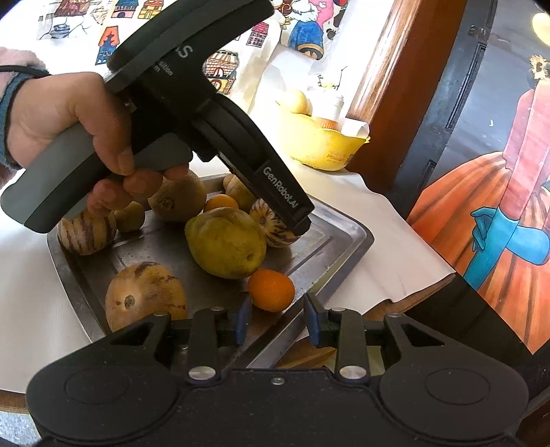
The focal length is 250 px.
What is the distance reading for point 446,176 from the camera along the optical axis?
1.925ft

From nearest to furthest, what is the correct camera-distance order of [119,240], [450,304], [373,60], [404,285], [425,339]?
[425,339]
[119,240]
[404,285]
[373,60]
[450,304]

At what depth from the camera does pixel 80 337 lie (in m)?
0.115

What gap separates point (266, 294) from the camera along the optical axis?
0.154 meters

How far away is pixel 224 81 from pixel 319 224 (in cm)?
37.1

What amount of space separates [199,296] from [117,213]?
98mm

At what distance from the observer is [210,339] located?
0.238 feet

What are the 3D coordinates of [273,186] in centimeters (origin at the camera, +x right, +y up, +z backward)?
(-0.2, 2.6, -13.1)

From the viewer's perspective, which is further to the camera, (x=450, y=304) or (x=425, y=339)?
(x=450, y=304)

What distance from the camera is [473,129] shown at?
0.493 metres

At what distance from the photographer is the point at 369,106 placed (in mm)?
520

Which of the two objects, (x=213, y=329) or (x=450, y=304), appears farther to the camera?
(x=450, y=304)

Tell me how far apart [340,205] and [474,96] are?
1.788 ft

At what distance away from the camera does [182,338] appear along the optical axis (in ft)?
0.282

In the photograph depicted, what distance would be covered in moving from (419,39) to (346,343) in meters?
0.700

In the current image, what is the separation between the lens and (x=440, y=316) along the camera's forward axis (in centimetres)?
61.9

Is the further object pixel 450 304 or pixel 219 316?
pixel 450 304

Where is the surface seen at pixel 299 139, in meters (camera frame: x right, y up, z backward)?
(0.042, 0.186, -0.467)

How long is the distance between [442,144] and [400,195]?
0.210m

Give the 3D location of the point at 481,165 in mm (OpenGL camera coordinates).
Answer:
(535, 186, -496)

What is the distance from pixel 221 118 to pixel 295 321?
0.424 feet

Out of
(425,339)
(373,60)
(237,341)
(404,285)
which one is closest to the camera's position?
(425,339)

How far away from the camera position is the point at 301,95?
0.434 meters
